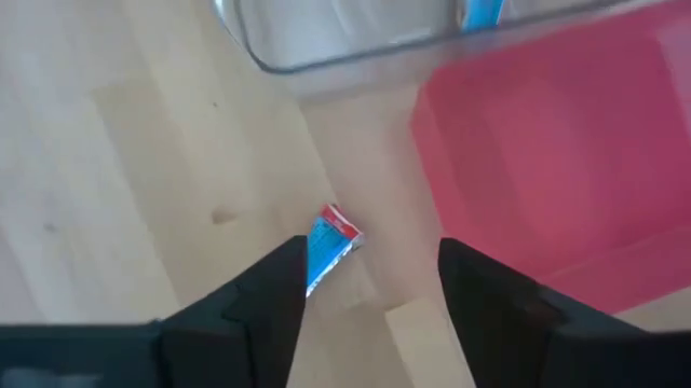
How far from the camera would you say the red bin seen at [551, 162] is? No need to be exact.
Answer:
28 cm.
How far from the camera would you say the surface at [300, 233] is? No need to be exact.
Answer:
26 cm.
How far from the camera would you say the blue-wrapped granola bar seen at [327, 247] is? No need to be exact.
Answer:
25 cm.
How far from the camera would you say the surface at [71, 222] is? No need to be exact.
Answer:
25 cm.
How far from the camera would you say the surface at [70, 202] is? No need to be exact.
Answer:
25 cm.
